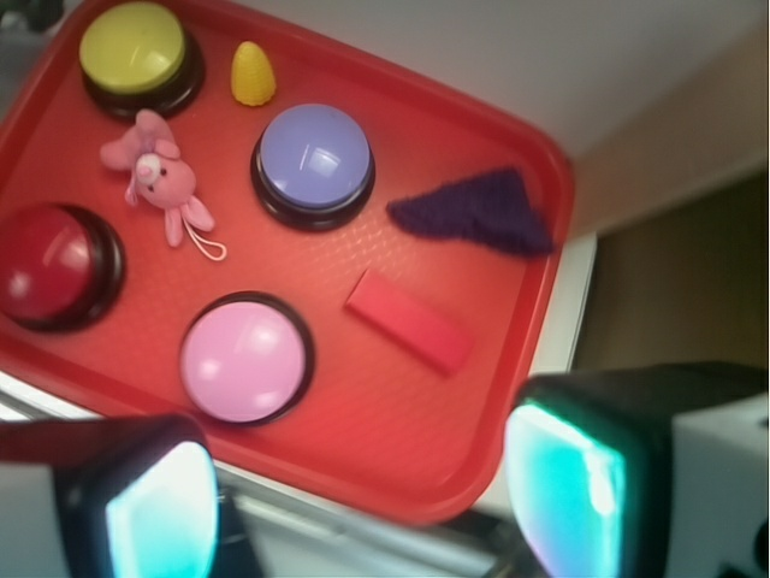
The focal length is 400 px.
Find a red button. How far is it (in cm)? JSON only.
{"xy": [48, 264], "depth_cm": 22.4}
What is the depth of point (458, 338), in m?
0.286
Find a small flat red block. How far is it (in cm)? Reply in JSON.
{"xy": [409, 322], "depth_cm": 28.2}
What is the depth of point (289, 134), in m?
0.259
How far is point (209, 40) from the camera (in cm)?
29.1
